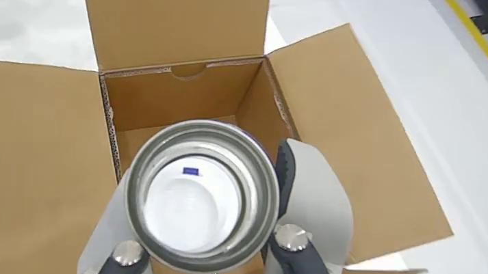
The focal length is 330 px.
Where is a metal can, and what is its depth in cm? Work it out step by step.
Location: (200, 184)
Edge pixels: (126, 197), (278, 197)
Apparent size = 278 - 126 = 152 px
Physical size ≈ 4.4 cm
Depth = focal length × physical size / apparent size = 330 × 4.4 / 152 = 9.6 cm
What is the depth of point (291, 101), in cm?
44.3
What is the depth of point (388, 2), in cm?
186.3
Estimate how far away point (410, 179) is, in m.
0.38
